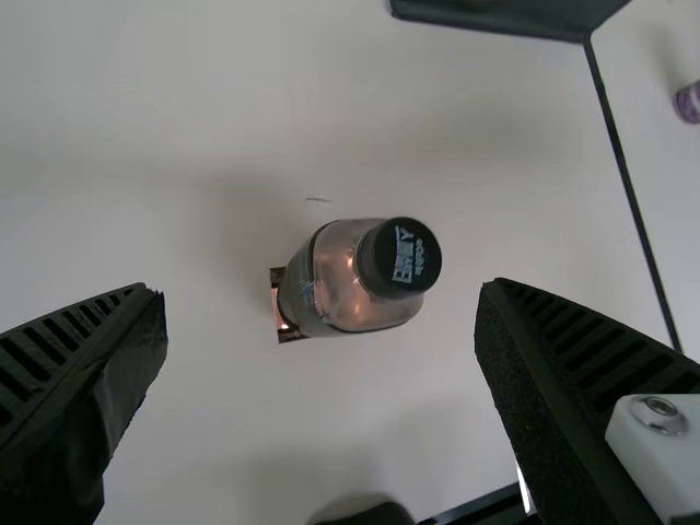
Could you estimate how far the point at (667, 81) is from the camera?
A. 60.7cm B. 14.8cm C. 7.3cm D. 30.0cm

A.

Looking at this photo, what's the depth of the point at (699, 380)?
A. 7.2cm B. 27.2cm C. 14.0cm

A.

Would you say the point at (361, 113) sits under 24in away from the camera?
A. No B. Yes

B.

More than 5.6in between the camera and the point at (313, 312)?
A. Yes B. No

A.

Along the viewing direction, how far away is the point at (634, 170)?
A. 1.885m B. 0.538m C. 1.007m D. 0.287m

B.

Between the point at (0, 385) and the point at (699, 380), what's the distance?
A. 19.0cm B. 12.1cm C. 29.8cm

B.

